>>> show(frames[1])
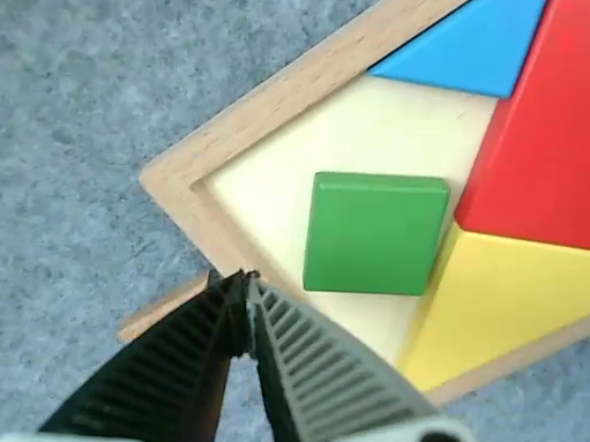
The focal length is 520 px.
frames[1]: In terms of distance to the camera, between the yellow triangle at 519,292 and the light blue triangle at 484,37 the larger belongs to the yellow triangle.
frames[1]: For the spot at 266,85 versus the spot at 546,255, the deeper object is the spot at 546,255.
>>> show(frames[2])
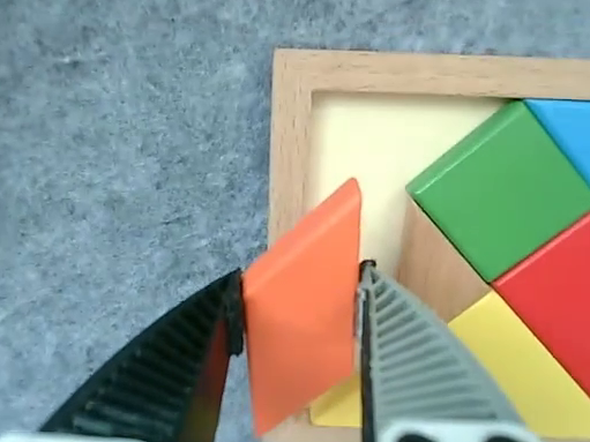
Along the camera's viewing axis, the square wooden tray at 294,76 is 0.131 meters out.
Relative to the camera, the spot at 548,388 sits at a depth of 0.157 meters.
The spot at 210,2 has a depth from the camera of 0.133 meters.
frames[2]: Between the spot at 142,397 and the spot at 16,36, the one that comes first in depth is the spot at 142,397.
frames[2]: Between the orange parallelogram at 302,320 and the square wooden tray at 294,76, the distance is 0.061 meters.
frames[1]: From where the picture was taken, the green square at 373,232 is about 0.142 meters away.
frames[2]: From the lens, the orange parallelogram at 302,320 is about 0.132 meters away.
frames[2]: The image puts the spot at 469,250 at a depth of 0.143 meters.
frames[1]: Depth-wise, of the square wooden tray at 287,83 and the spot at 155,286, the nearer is the square wooden tray at 287,83.
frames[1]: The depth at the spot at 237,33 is 0.126 meters.
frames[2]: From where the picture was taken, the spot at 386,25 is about 0.134 meters away.
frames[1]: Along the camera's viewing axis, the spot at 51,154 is 0.139 meters out.
